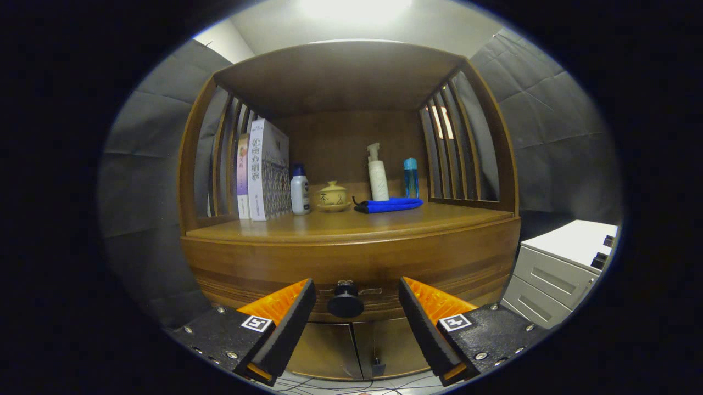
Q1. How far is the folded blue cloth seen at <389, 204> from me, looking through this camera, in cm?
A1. Roughly 38 cm from the viewpoint.

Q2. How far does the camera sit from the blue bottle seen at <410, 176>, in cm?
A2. Its depth is about 45 cm.

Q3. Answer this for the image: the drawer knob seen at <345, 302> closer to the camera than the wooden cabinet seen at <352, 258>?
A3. yes

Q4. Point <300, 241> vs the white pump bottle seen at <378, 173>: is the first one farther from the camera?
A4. no

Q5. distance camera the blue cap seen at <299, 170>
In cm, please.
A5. The depth is 40 cm.

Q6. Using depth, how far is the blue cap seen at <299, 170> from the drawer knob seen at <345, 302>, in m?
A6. Best guess: 0.35 m.

